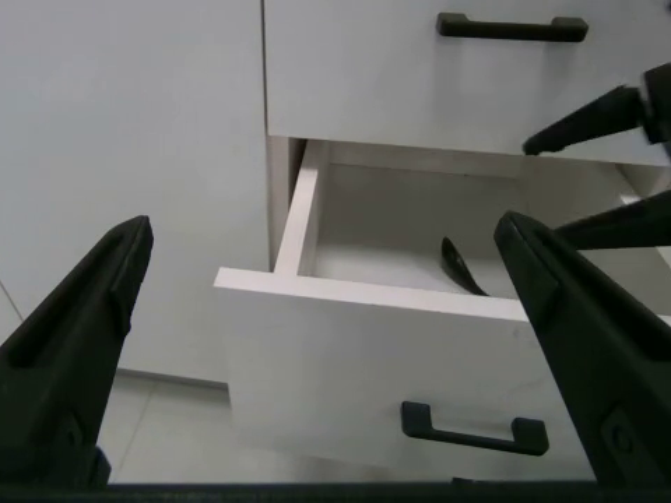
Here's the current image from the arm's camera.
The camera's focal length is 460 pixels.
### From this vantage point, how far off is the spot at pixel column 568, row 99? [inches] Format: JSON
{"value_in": 15.3}

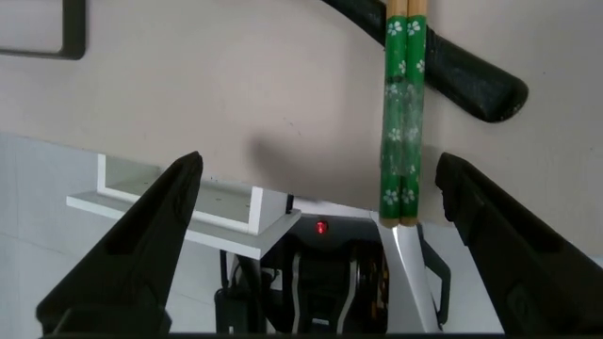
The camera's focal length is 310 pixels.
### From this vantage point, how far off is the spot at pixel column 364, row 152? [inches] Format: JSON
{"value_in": 5.7}

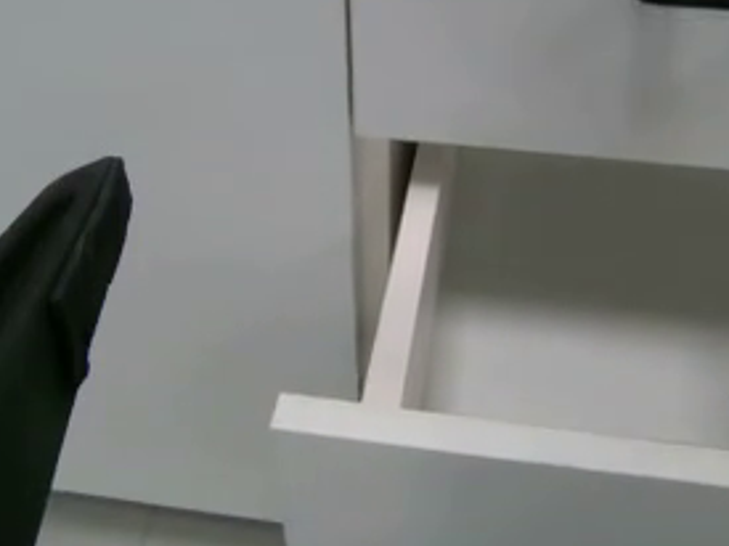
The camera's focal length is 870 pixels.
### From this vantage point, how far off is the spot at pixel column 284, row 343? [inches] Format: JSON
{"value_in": 23.3}

